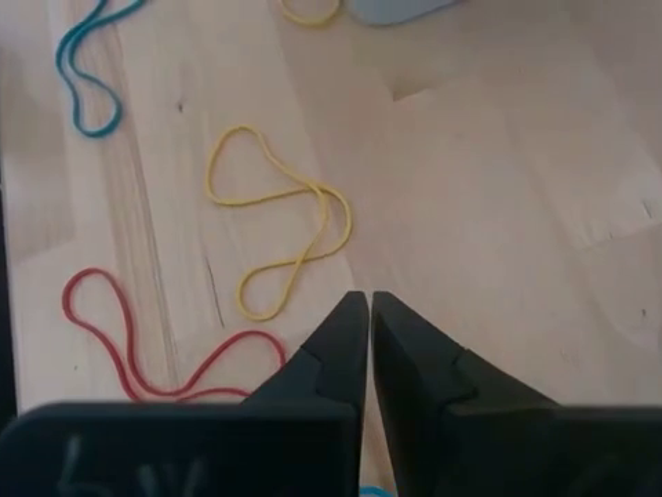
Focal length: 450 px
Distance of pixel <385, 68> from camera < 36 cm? yes
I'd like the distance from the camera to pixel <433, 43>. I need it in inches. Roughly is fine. around 9 in
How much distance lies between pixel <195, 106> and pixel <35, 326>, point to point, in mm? around 145 mm
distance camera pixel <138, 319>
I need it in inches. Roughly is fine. around 9 in
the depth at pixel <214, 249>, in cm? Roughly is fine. around 22 cm
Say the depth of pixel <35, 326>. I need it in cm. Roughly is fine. around 23 cm
